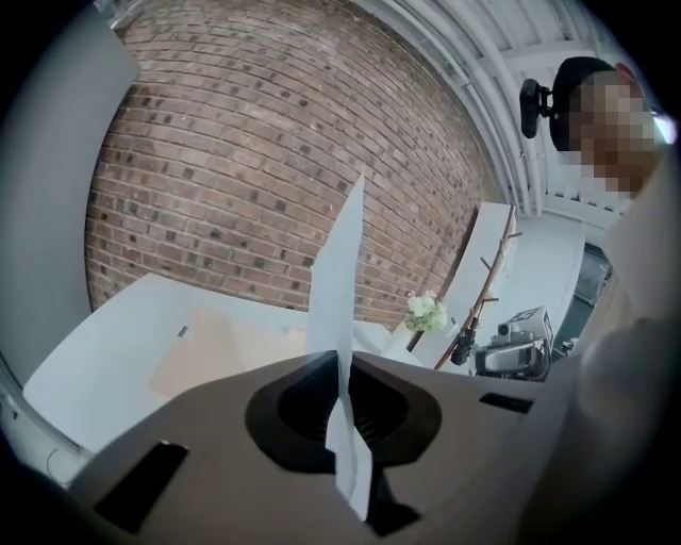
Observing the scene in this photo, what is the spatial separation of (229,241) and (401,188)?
82.4cm

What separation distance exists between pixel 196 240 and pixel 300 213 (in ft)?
1.346

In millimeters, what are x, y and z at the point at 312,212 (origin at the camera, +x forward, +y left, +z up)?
(617, 102, 239)

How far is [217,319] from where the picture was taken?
1.428 feet

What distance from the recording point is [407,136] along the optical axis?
0.649 metres

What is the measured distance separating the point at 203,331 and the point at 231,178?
0.509 meters

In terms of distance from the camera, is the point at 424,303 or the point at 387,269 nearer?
the point at 424,303

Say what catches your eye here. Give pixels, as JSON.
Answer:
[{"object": "paper", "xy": [338, 310]}]

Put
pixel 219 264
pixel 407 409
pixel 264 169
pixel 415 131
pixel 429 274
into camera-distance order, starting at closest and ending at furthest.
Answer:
1. pixel 407 409
2. pixel 264 169
3. pixel 219 264
4. pixel 415 131
5. pixel 429 274

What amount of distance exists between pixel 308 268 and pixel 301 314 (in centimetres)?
20.8

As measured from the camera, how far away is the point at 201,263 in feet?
1.655

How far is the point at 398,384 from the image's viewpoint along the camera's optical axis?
61mm

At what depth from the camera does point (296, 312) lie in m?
0.695

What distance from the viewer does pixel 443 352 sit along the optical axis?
1.018 metres

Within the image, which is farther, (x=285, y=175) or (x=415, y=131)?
(x=415, y=131)

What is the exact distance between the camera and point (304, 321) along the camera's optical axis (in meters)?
0.654

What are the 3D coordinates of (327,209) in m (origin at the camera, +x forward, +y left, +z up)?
(0.637, 0.044, 0.260)

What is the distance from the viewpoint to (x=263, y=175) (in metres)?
0.498
